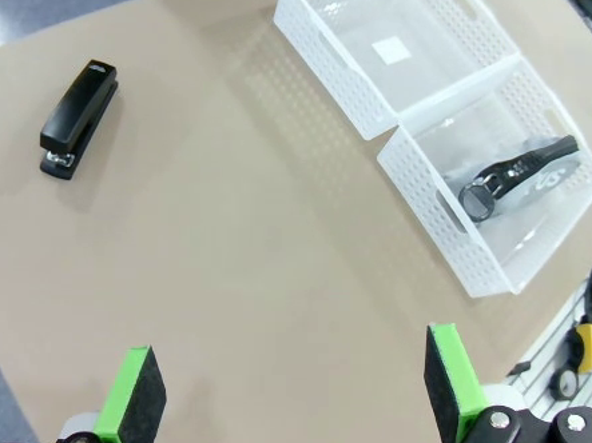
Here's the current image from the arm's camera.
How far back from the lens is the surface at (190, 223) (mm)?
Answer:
443 mm
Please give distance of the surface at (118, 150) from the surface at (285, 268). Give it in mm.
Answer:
198 mm
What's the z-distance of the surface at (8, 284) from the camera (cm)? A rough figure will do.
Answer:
36 cm
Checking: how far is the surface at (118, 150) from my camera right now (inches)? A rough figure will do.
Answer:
17 in
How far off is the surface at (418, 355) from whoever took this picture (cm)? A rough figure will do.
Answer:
48 cm
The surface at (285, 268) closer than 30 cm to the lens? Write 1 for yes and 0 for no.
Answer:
0
